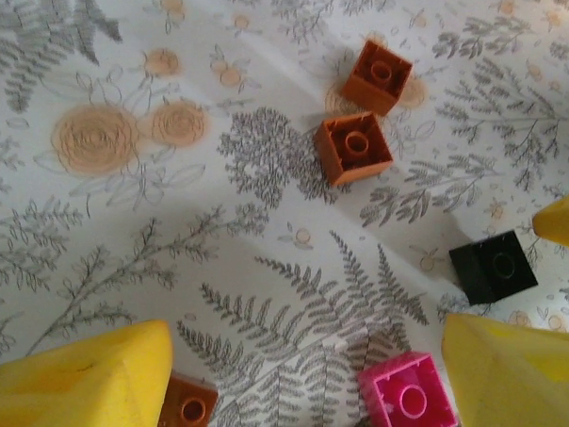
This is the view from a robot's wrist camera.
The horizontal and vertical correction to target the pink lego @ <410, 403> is 47 millimeters to the right and 80 millimeters down.
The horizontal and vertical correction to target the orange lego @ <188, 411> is 45 millimeters to the left and 62 millimeters down.
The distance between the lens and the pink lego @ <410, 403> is 162 millimeters.
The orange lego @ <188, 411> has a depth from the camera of 140 millimeters.
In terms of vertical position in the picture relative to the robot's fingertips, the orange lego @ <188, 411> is further down.
